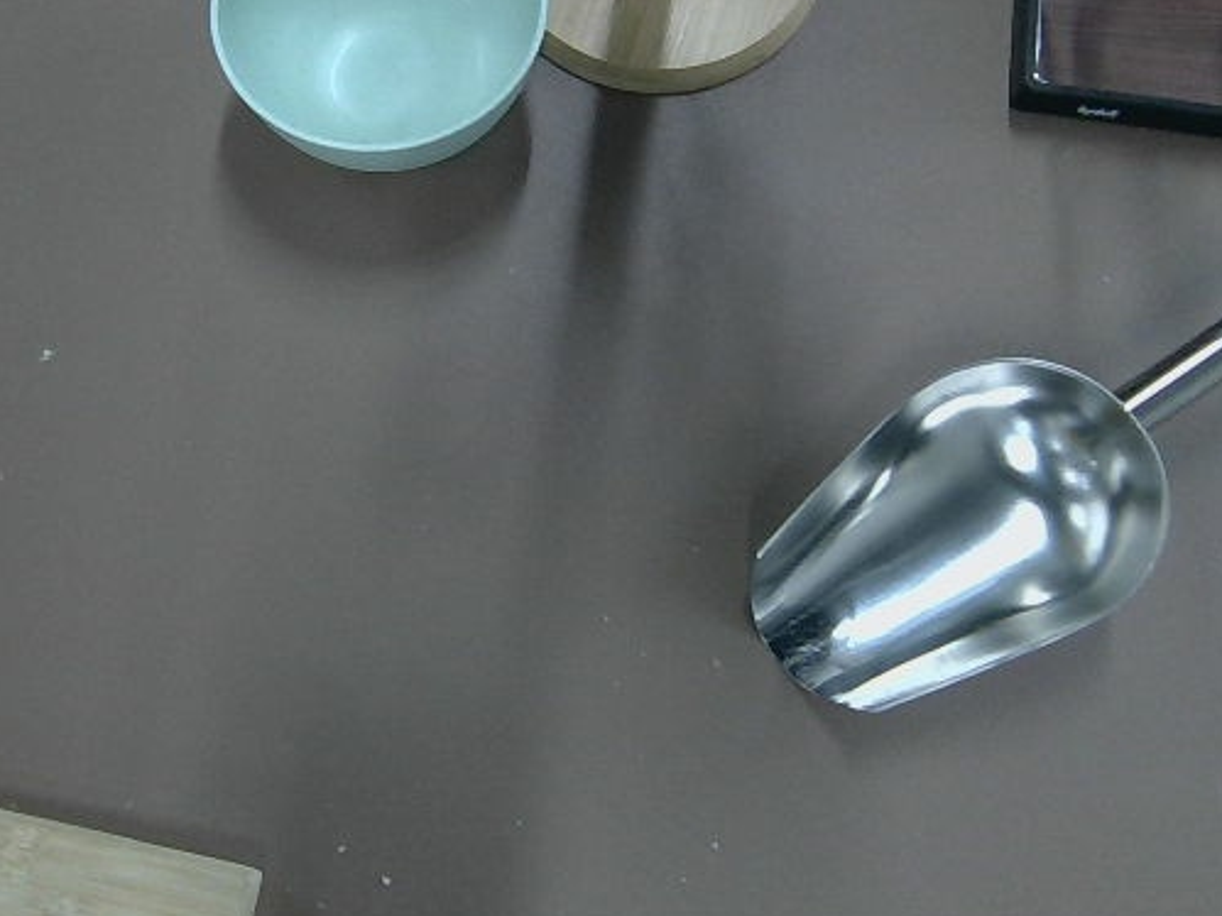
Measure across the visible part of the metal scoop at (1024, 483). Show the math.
Actual span ≈ 9.6 cm
Edge pixels: (975, 365), (1084, 625)
Apparent span = √((1084 - 975)² + (625 - 365)²) = 282 px
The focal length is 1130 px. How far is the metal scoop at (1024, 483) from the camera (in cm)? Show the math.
Distance = focal length × actual span / apparent span = 1130 × 9.6 / 282 = 38.5 cm
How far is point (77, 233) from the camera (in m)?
0.48
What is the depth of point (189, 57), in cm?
50.9
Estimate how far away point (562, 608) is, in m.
0.43
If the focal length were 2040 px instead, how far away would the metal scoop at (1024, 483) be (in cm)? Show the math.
Distance = focal length × actual span / apparent span = 2040 × 9.6 / 282 = 69.4 cm
